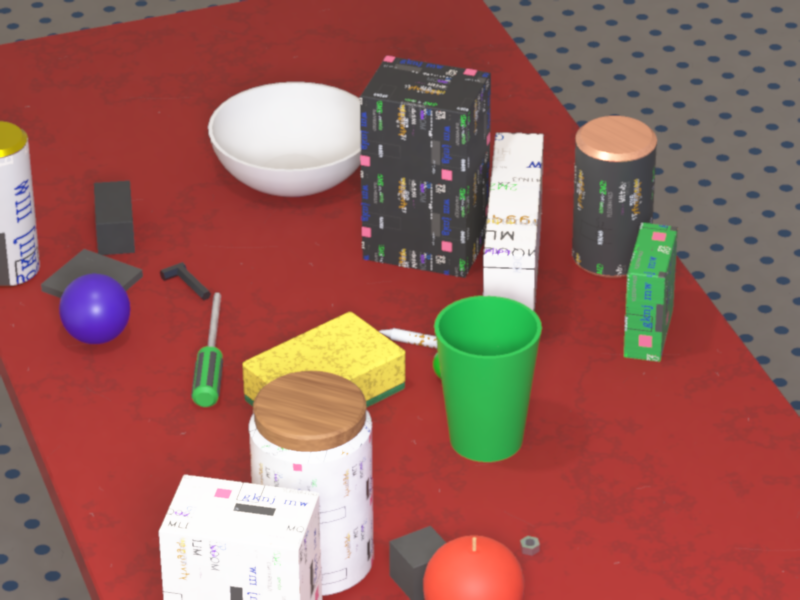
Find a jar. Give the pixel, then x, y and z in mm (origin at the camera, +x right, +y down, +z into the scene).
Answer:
[323, 459], at (-53, 111, 2040)

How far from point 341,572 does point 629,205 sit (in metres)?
0.460

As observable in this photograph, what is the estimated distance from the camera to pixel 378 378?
2.291m

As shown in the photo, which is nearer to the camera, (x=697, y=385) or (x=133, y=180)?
(x=697, y=385)

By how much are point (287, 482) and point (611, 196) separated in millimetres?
469

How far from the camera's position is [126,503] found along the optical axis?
2.205m

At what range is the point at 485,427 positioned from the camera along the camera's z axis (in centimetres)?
221.8

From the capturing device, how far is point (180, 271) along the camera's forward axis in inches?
95.99

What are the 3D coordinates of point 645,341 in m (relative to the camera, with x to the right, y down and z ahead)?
(0.195, 0.033, 2.336)

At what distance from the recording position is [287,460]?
6.698ft

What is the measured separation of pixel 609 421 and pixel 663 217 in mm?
1553

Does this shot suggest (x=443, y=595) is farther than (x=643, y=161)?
No

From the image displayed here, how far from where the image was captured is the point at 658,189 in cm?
386.6

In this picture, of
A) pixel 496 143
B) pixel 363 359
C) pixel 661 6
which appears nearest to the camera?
pixel 363 359

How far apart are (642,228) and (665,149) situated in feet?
5.274

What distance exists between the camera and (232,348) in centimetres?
236.4

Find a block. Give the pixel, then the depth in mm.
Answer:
(413, 559), 2098 mm

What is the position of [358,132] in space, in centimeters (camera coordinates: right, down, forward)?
(-3.6, -14.7, 257.4)

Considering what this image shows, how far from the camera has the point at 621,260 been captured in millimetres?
2426
